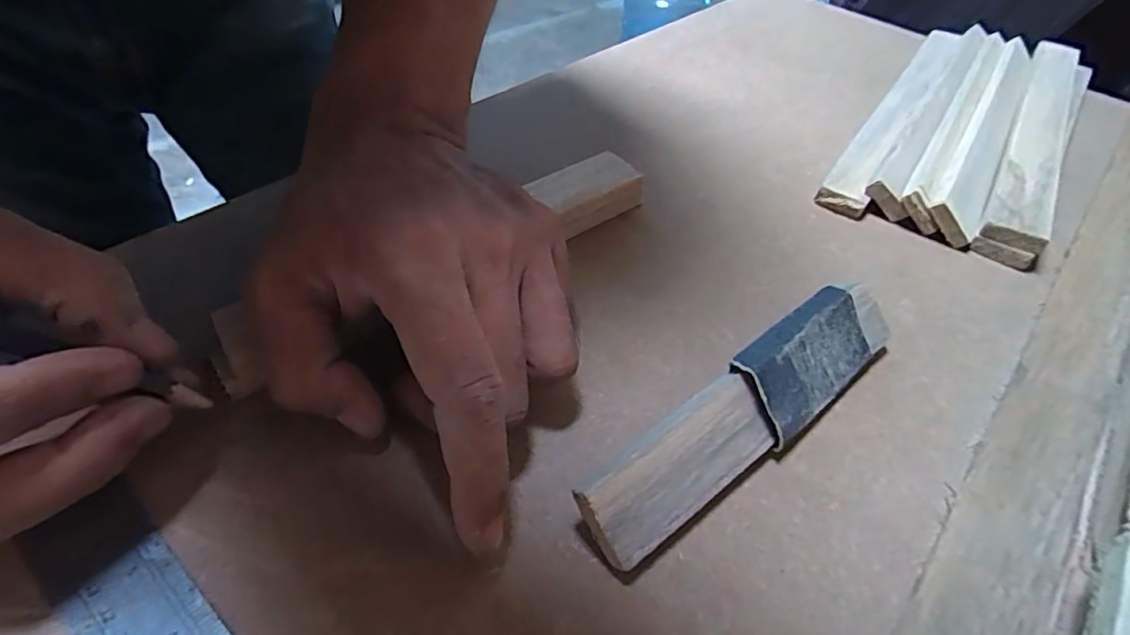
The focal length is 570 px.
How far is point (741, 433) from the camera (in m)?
0.19
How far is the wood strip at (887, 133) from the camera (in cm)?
39.3
